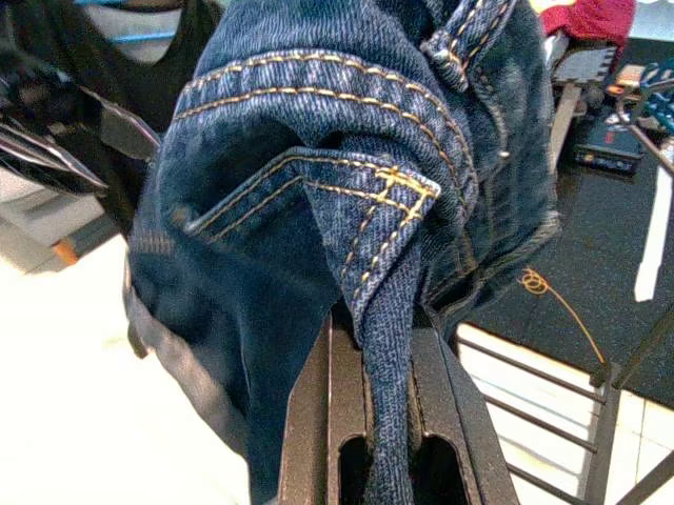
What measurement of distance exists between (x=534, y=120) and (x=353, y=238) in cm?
9.1

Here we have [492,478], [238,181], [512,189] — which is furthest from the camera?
[512,189]

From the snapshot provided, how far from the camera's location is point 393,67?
0.266 feet

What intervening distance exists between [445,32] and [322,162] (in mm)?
41

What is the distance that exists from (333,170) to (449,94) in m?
0.038

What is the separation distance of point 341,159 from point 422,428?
48 mm

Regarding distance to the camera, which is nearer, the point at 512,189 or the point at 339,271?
the point at 339,271

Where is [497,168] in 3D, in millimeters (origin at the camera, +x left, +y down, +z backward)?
(-50, -25, -132)

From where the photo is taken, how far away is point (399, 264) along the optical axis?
75mm

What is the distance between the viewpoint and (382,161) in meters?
0.077

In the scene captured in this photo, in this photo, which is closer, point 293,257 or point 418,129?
point 418,129

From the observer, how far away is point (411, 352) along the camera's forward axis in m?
0.075

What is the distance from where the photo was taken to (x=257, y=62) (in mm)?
87

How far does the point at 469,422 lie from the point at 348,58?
67mm

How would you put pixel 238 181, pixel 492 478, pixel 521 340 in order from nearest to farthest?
pixel 492 478
pixel 238 181
pixel 521 340

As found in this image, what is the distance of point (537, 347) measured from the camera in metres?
1.012

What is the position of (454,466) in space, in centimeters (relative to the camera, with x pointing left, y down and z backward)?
(-1.7, 3.2, -6.2)

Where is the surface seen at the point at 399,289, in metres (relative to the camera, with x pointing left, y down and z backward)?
(-0.011, 0.007, -0.074)

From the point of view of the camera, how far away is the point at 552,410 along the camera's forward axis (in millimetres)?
898

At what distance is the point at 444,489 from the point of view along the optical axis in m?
0.065

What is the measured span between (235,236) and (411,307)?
0.190ft

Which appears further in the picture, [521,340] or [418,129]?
[521,340]

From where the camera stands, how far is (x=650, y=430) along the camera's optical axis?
0.837 metres
